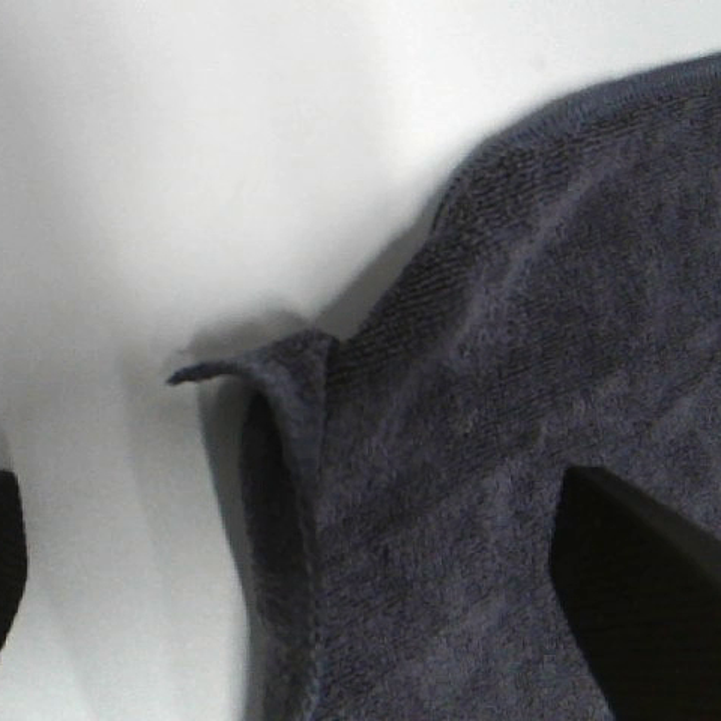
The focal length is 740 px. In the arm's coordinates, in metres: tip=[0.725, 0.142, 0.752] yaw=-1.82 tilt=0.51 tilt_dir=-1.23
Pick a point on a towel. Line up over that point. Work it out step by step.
Towel: pixel (293, 391)
Spot straight below the gripper: (233, 482)
Offset right in the picture ~ 0.005 m
Offset up in the picture ~ 0.019 m
Picture right, in the arm's axes = (cos(yaw), sin(yaw)) = (cos(-1.82), sin(-1.82)) = (-0.247, -0.969)
Picture up, in the arm's axes = (-sin(yaw), cos(yaw)) = (0.969, -0.247)
Move = offset right * picture right + offset up * picture up = 0.005 * (-0.247, -0.969) + 0.019 * (0.969, -0.247) = (0.017, -0.010) m
Goal = tip + move = (0.725, 0.142) + (0.017, -0.010) = (0.742, 0.132) m
Length of the move = sqrt(0.017**2 + (-0.010)**2) = 0.01972 m
Lined up already (within 0.02 m)? 0.01972 < 0.02, so yes
